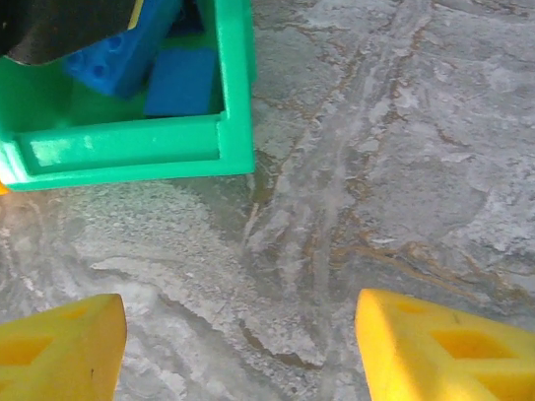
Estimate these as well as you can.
Operator: Do I correct left or right to get aligned with the green container at [117, 150]? Answer in JSON.
Robot: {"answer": "left"}
Operator: What's the camera's distance to the green container at [117, 150] in mm? Answer in JSON.
Robot: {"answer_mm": 174}
